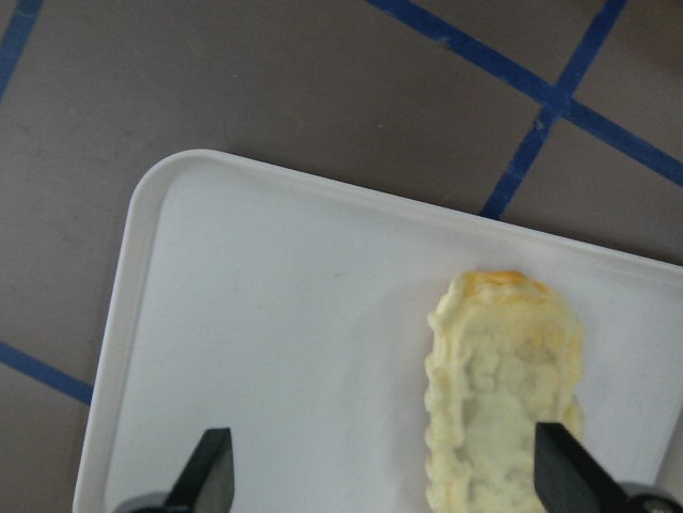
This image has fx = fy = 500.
Measure the gap from the fingertips to the bread. Report lengths in meters.
about 0.080 metres
